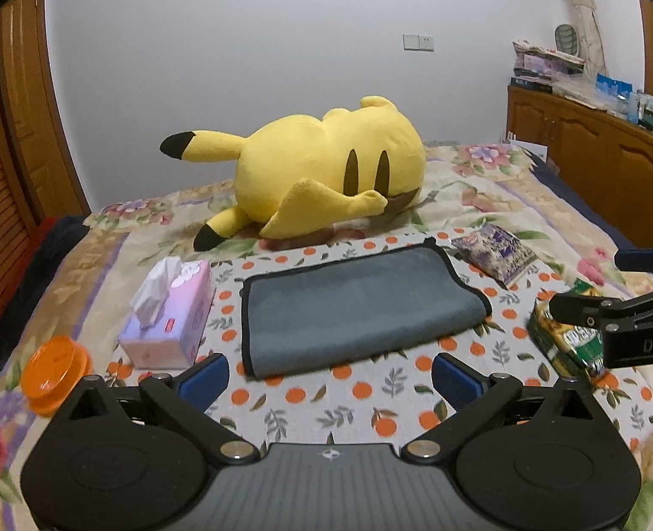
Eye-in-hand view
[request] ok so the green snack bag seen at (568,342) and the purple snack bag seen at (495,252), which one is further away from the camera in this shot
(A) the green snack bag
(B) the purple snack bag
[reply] B
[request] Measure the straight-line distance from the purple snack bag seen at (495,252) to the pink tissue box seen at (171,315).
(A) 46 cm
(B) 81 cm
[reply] A
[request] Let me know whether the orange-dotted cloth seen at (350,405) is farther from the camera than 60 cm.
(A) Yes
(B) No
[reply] B
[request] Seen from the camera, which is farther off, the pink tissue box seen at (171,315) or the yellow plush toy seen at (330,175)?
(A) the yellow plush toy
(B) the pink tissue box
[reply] A
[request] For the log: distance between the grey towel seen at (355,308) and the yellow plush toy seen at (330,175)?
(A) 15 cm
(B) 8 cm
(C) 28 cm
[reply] C
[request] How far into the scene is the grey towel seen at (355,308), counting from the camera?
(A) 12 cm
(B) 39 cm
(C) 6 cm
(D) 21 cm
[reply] B
